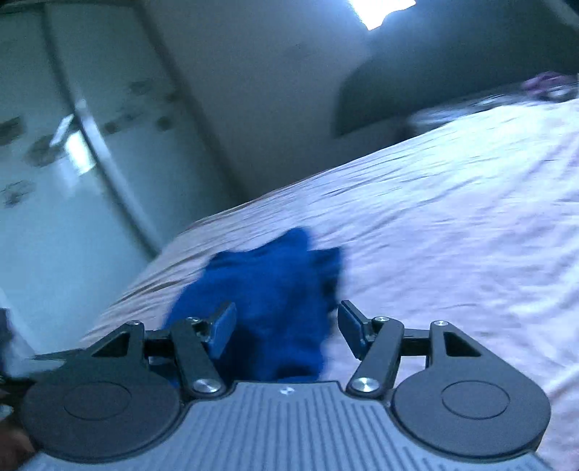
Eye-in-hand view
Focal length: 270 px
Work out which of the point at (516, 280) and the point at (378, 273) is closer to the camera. point at (516, 280)
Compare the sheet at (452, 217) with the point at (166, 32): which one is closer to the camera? sheet at (452, 217)
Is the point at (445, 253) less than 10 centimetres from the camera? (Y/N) N
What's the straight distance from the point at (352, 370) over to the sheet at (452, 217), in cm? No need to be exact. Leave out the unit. 22
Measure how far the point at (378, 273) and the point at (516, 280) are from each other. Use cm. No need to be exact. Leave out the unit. 15
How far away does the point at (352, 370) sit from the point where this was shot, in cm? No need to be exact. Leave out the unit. 19
